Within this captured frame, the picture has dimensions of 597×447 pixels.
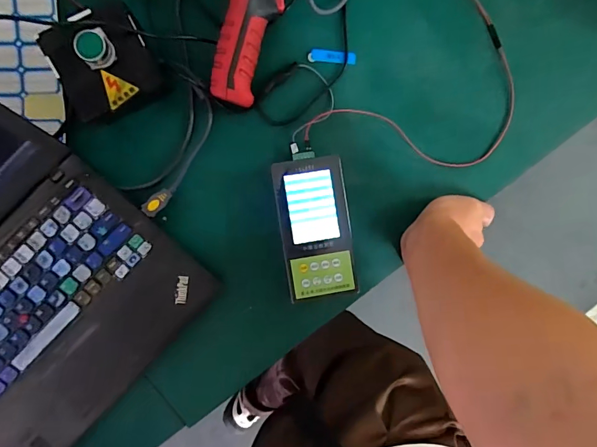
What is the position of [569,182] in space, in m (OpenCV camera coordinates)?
(0.897, -0.136, 1.306)

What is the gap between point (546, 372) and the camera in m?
0.20

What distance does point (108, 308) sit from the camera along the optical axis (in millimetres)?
438

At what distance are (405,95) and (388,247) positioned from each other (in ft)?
0.57

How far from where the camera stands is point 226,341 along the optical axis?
45.9 centimetres

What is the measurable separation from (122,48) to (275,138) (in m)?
0.17

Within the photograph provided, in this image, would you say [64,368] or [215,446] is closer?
[64,368]

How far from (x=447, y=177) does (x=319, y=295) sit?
19.8cm

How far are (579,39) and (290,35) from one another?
33.5 centimetres

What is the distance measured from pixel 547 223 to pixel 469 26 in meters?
1.13

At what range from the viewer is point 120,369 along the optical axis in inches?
17.44

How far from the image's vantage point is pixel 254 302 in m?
0.46

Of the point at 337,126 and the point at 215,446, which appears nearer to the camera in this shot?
the point at 337,126

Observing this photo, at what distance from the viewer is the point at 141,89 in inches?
15.76

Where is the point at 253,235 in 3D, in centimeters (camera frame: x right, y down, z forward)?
(-5.0, 1.4, 45.8)

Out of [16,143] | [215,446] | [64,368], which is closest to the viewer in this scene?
[16,143]

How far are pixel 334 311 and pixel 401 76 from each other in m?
0.28

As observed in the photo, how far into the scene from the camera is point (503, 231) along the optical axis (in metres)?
1.40

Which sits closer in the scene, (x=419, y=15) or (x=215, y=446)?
(x=419, y=15)

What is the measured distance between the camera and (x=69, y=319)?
1.431 ft

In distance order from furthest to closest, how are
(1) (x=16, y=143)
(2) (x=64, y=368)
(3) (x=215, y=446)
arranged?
(3) (x=215, y=446) → (2) (x=64, y=368) → (1) (x=16, y=143)

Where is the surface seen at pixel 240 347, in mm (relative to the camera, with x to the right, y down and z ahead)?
(-65, 140, 460)

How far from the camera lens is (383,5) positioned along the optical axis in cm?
44.8
